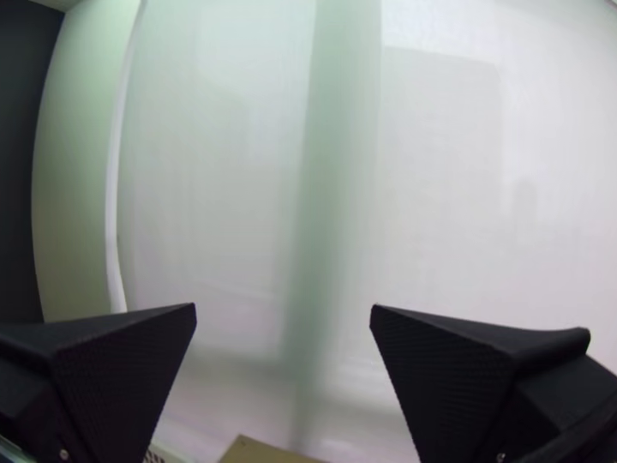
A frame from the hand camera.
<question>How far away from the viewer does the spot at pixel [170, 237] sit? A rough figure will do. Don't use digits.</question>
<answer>Sixty centimetres</answer>
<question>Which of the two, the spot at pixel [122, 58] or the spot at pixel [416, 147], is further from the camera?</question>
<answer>The spot at pixel [122, 58]</answer>
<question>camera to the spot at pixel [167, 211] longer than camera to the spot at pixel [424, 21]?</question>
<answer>Yes</answer>
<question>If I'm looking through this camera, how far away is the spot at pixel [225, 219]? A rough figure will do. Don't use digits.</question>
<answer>Fifty-seven centimetres</answer>
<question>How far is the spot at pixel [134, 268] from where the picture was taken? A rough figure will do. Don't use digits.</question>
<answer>Sixty-four centimetres</answer>
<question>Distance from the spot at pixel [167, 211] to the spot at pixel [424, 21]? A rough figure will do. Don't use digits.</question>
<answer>Sixty-seven centimetres</answer>
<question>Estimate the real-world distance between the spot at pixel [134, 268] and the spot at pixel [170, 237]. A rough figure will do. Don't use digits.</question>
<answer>Sixteen centimetres</answer>
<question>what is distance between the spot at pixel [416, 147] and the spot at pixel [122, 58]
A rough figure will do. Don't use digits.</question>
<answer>Seventy-six centimetres</answer>
